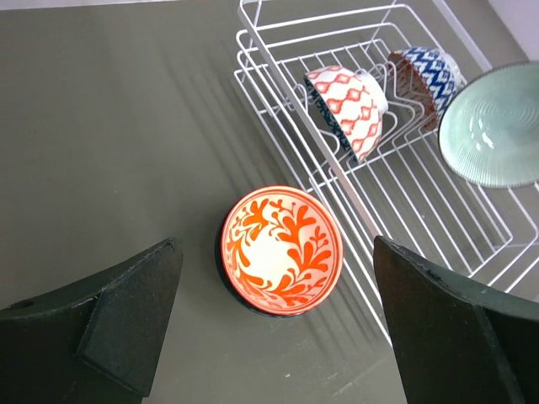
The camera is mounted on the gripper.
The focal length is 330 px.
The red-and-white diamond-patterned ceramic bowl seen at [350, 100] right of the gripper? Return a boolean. true
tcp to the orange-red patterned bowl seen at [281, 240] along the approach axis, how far 0.107 m
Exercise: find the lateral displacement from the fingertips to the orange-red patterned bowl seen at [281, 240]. right by 0.006 m
